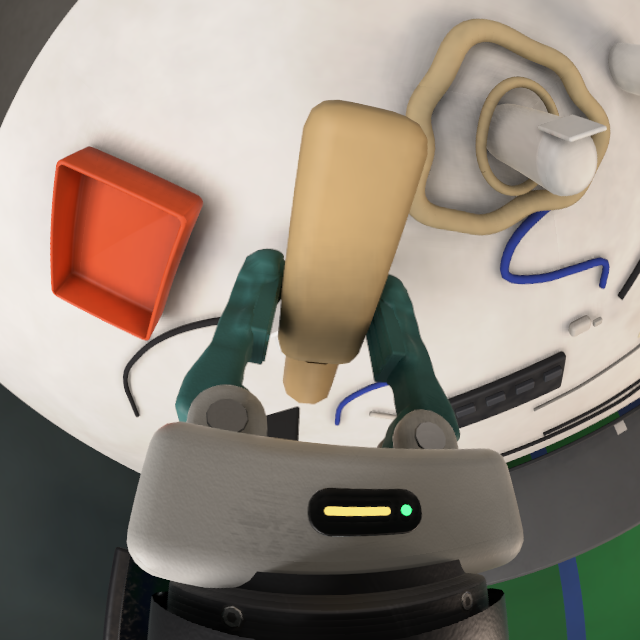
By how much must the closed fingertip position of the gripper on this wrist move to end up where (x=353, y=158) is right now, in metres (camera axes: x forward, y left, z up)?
(-0.059, -0.006, 0.023)

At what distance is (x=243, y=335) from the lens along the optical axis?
3.30 inches

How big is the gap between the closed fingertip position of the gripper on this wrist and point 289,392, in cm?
5.2

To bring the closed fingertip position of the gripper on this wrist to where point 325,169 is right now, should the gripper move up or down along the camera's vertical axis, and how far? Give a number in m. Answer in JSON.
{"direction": "up", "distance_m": 0.021}

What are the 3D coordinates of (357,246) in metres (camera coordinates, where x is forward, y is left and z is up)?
(0.080, -0.010, 0.019)

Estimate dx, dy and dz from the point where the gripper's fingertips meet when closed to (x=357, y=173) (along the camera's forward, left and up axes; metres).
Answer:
(-0.056, -0.007, 0.021)

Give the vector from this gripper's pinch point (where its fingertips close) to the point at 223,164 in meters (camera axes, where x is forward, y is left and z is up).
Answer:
(0.172, 0.107, 0.155)

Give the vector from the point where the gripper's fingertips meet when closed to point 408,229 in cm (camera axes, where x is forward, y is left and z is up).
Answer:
(22.7, -10.5, 9.5)

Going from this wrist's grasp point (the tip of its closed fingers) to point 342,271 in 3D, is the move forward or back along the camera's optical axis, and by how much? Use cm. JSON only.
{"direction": "back", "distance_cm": 3.7}

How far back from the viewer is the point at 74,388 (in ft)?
2.049

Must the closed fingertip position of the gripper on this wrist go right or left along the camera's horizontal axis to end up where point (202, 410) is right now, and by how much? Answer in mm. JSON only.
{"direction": "left", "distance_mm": 28}

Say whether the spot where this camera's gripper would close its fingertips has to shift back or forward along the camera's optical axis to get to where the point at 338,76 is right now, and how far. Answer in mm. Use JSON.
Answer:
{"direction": "forward", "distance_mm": 110}

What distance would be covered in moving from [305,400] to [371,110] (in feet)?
0.383

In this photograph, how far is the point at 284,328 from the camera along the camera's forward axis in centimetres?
10.5

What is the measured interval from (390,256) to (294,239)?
27mm

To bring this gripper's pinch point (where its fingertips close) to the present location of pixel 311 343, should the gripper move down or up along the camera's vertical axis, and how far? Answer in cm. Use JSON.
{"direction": "down", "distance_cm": 2.2}

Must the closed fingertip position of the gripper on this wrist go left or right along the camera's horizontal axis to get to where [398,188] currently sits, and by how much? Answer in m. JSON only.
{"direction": "right", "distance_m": 0.017}

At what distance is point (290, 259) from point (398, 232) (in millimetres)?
31

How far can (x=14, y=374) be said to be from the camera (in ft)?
2.020

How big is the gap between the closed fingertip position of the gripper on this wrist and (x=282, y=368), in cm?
42.5
